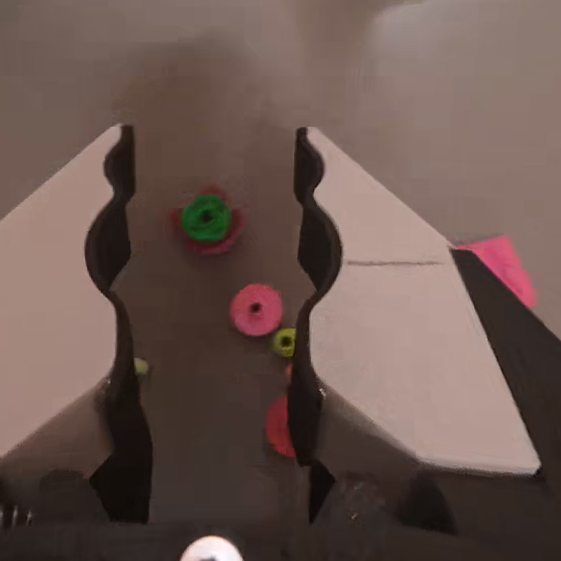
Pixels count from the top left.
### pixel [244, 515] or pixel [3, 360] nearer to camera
pixel [3, 360]

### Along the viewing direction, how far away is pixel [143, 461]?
167 mm

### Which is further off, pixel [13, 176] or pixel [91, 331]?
pixel [13, 176]

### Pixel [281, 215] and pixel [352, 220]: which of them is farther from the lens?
pixel [281, 215]

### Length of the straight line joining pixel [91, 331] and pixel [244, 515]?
100 mm

